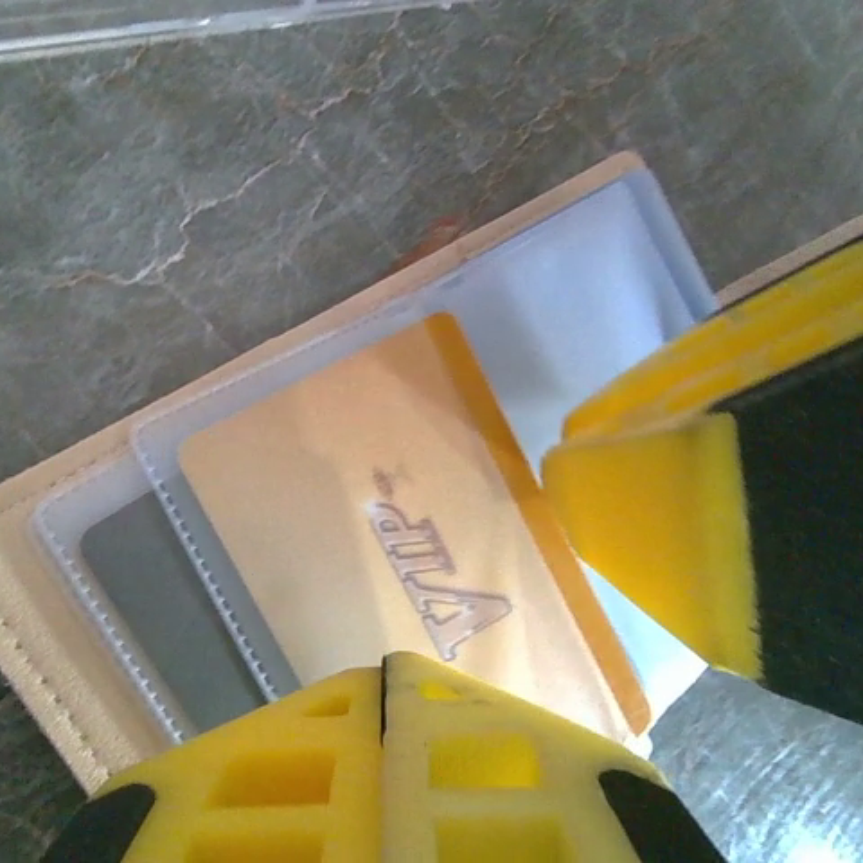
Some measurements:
My fingers reach the gold card once I move 0.4 centimetres left, 1.0 centimetres up and 3.2 centimetres forward.
